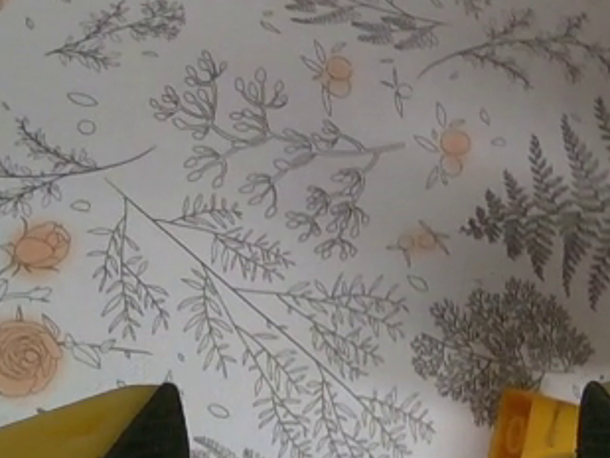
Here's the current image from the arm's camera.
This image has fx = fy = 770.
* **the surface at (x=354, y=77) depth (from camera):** 12.5 inches.
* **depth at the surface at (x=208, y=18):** 12.3 inches.
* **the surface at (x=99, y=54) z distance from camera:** 12.0 inches.
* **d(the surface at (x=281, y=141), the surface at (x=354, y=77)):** 1.6 inches.
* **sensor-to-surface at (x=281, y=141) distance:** 12.2 inches.
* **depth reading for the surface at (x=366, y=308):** 12.1 inches.
